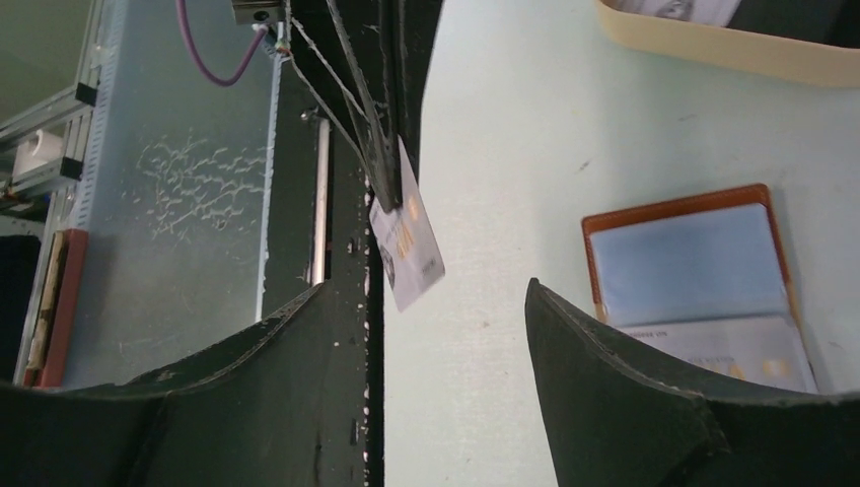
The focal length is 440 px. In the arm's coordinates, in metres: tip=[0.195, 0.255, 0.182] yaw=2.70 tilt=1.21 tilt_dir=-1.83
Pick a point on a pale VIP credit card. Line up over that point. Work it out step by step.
Pale VIP credit card: pixel (402, 227)
Spot straight below the gripper: (539, 329)
Gap right in the picture ~ -0.020 m
Gap up in the picture ~ 0.030 m
Picture right, in the arm's axes = (cos(yaw), sin(yaw)) = (cos(2.70), sin(2.70)) = (-0.904, 0.427)
Picture up, in the arm's axes = (-sin(yaw), cos(yaw)) = (-0.427, -0.904)
Move = gap right * picture right + gap up * picture up = -0.020 * (-0.904, 0.427) + 0.030 * (-0.427, -0.904) = (0.005, -0.036) m
Goal = tip + move = (0.195, 0.255) + (0.005, -0.036) = (0.200, 0.219) m
Length of the move = sqrt(0.005**2 + (-0.036)**2) = 0.036 m
Lined up to begin with (within 0.02 m)? 0.036 >= 0.02, so no
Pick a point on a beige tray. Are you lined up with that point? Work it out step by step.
Beige tray: pixel (810, 63)
Spot straight below the gripper: (539, 329)
Gap right in the picture ~ 0.166 m
Gap up in the picture ~ 0.135 m
Picture right, in the arm's axes = (cos(yaw), sin(yaw)) = (cos(2.70), sin(2.70)) = (-0.904, 0.427)
Picture up, in the arm's axes = (-sin(yaw), cos(yaw)) = (-0.427, -0.904)
Move = gap right * picture right + gap up * picture up = 0.166 * (-0.904, 0.427) + 0.135 * (-0.427, -0.904) = (-0.208, -0.051) m
Goal = tip + move = (0.195, 0.255) + (-0.208, -0.051) = (-0.013, 0.204) m
Length of the move = sqrt((-0.208)**2 + (-0.051)**2) = 0.214 m
Lined up (within 0.02 m)? 0.214 >= 0.02, so no
